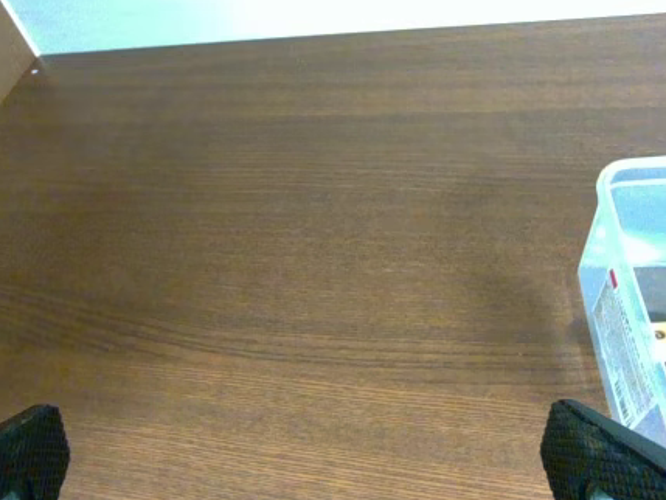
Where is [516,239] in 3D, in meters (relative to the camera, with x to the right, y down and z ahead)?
(0.143, -0.008, 0.402)

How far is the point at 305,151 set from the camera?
49.4cm

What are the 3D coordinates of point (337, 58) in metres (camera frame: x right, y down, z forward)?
(0.005, -0.219, 0.576)

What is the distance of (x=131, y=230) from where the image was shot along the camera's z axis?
0.46m

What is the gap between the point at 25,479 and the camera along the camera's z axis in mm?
80

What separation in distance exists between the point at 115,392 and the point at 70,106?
1.301ft

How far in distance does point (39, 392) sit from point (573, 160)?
0.48m

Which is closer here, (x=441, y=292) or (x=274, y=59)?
(x=441, y=292)

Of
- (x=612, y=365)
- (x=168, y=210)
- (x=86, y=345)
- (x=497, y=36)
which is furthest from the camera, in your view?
(x=497, y=36)

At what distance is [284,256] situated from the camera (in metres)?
0.42

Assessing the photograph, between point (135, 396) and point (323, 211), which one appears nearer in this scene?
point (135, 396)

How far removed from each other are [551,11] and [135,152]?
1.561 ft

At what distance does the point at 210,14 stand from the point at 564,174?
17.55 inches

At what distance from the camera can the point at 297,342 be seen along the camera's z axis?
37.5cm

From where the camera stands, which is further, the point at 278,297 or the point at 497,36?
the point at 497,36

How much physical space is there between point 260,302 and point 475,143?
0.24 m

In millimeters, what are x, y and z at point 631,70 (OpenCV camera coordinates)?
(287, -173, 497)

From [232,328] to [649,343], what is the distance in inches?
10.67

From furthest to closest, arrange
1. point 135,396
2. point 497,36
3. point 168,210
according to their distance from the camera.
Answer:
point 497,36 → point 168,210 → point 135,396

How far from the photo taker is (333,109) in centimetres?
52.4

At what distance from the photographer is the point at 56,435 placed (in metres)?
0.09

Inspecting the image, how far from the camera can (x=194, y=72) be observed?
60.1 cm

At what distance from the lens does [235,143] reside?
1.689ft
